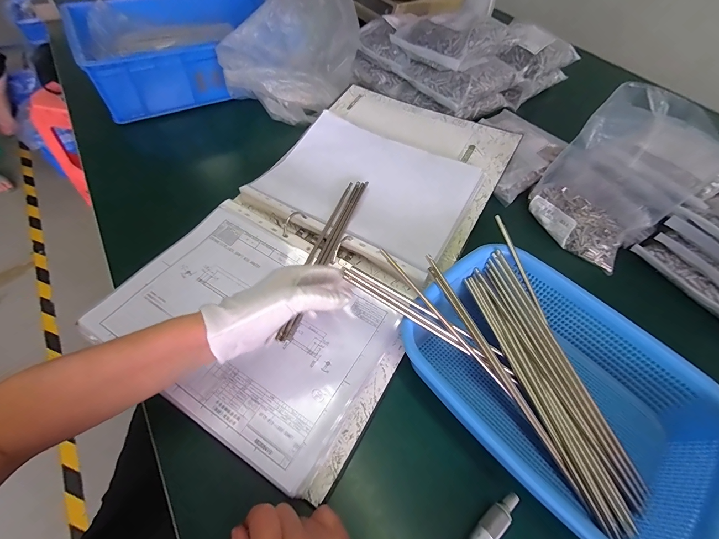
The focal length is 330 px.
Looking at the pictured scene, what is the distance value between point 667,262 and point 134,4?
106.3 centimetres

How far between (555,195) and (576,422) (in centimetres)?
34.2

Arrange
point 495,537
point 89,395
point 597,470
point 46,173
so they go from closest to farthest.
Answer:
point 89,395
point 495,537
point 597,470
point 46,173

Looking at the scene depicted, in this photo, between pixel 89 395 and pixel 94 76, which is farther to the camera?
pixel 94 76

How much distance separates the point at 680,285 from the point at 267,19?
78.8 centimetres

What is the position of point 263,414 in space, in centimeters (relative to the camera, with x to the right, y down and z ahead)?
(-9.5, 14.3, 31.9)

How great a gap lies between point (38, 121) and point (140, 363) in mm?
1345

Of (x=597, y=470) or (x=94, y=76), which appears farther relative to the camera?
(x=94, y=76)

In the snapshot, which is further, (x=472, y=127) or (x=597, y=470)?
(x=472, y=127)

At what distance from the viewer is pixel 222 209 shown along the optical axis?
0.459 metres

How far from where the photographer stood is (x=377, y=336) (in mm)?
370

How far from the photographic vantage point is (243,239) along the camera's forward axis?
438 mm

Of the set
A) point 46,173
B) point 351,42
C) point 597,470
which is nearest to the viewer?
point 597,470

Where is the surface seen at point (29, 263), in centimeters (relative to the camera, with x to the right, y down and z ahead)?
(-114.4, -2.1, 112.5)

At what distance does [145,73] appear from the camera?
0.564 meters

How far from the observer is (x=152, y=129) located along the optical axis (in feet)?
2.040

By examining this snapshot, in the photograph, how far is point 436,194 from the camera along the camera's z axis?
50.0 cm

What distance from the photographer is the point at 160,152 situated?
62.7cm

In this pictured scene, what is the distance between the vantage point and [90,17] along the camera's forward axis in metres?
0.623

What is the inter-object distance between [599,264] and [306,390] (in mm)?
445

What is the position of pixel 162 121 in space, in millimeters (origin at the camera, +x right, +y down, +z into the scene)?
(-379, -284, 625)

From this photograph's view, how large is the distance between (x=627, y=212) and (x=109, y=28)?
0.976 meters

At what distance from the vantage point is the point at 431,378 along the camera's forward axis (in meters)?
0.380
